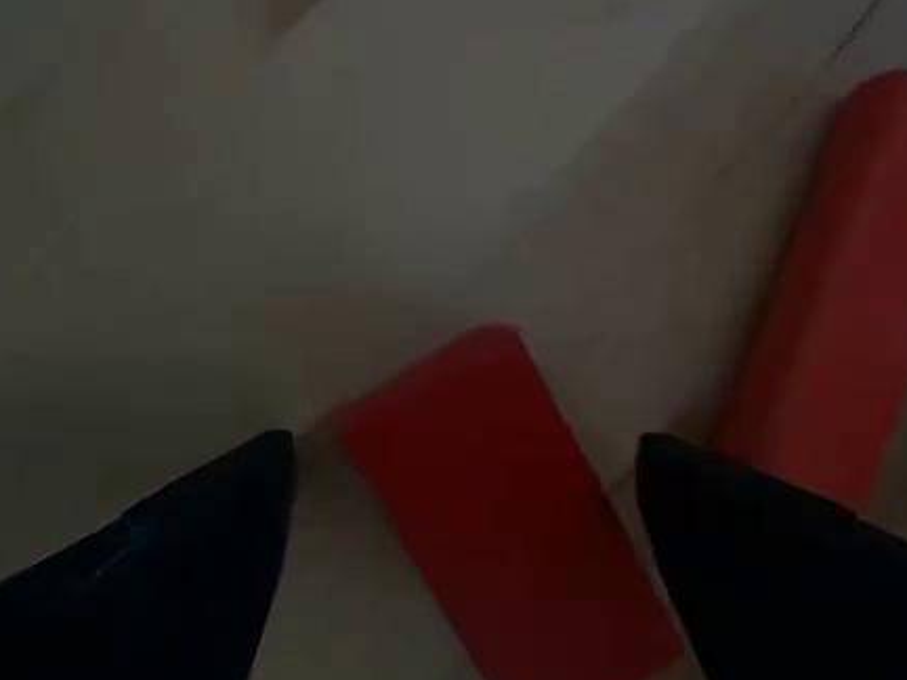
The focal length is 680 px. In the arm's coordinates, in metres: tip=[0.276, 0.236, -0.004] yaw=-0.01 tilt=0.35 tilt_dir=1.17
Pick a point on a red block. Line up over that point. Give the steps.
Red block: pixel (509, 496)
Spot straight below the gripper: (470, 457)
Error right in the image ≈ 0.002 m
Error up in the image ≈ -0.002 m
Image right, in the arm's axes = (cos(yaw), sin(yaw)) = (cos(-0.01), sin(-0.01)) = (1.000, -0.010)
Image up, in the arm's axes = (-sin(yaw), cos(yaw)) = (0.010, 1.000)
Move = error right × image right + error up × image up = 0.002 × (1.000, -0.010) + (-0.002) × (0.010, 1.000) = (0.002, -0.002) m
New position = tip + move = (0.276, 0.236) + (0.002, -0.002) = (0.278, 0.234) m
Length of the move = √(0.002² + (-0.002)²) = 0.003 m
Already lined up (within 0.02 m)? 0.003 < 0.02, so yes
